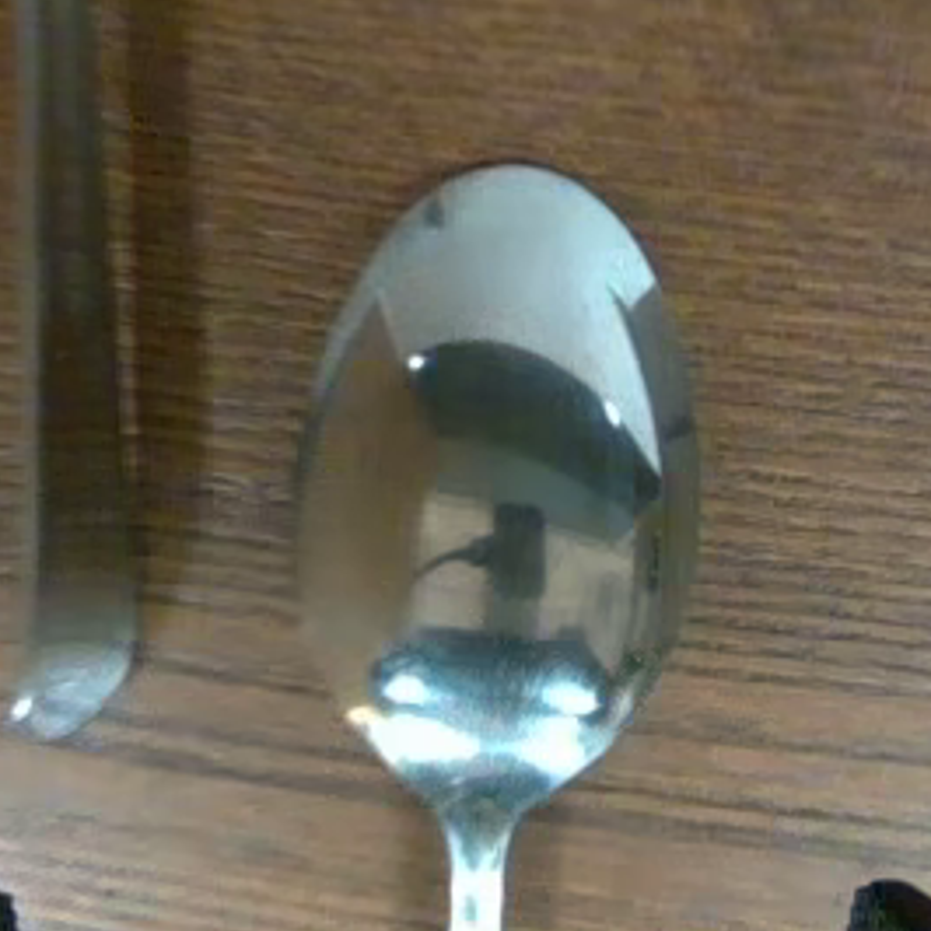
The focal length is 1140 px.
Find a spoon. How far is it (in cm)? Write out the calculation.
Location: (495, 460)
Edges: (323, 668), (656, 668)
Apparent size = 656 - 323 = 333 px
True size ≈ 3.6 cm
Depth = focal length · true size / apparent size = 1140 · 3.6 / 333 = 12.3 cm
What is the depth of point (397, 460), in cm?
12.0
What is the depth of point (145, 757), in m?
0.135
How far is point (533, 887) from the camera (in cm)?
13.3
